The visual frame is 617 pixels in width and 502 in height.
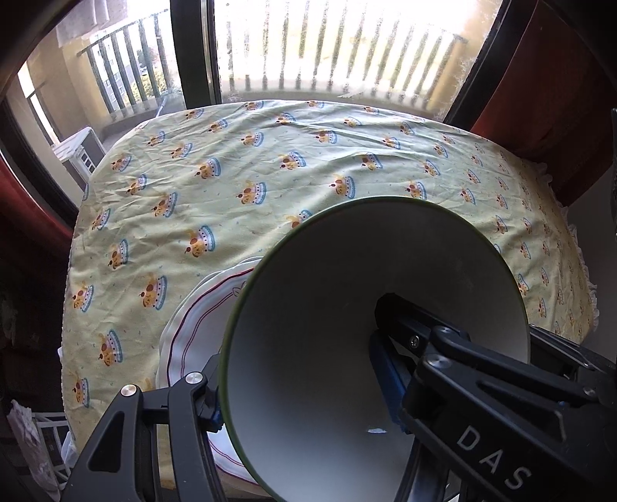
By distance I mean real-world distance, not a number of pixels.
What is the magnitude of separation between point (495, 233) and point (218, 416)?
0.43m

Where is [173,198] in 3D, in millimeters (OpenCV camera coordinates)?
(-174, -90, 254)

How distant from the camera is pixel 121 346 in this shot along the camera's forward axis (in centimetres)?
18.0

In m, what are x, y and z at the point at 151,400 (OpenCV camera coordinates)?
(-0.055, 0.045, 0.059)

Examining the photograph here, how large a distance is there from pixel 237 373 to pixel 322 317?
49 mm

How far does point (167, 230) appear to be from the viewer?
238 mm

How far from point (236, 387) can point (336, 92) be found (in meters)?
0.71

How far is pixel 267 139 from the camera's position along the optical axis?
0.32m

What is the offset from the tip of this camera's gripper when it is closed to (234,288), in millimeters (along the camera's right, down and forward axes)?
(-58, -21, 44)

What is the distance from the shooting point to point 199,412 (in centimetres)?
6.0

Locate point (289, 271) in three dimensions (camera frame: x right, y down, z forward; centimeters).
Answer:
(-0.8, 0.1, 8.3)

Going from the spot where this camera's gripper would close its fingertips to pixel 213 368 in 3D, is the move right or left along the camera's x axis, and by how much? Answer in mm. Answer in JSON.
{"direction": "left", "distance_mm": 37}

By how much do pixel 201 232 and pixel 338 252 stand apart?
0.663 feet

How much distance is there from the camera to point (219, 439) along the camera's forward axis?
135 mm

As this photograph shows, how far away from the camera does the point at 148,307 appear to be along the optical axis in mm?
203

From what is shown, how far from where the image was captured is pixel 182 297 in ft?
0.70

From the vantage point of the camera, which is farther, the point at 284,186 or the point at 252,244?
the point at 284,186

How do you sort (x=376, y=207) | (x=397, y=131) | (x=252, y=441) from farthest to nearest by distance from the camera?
(x=397, y=131) > (x=376, y=207) > (x=252, y=441)

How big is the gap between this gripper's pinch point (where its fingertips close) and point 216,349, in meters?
0.09

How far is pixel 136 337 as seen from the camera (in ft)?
0.62

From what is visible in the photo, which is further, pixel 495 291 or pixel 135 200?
pixel 135 200

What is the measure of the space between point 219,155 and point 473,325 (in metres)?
0.34

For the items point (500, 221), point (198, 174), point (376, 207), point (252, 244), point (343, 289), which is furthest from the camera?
point (500, 221)

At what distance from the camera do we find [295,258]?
8.2 centimetres

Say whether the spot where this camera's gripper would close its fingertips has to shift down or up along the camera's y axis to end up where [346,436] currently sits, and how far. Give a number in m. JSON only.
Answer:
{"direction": "down", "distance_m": 0.045}

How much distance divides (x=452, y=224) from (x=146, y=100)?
7.971ft
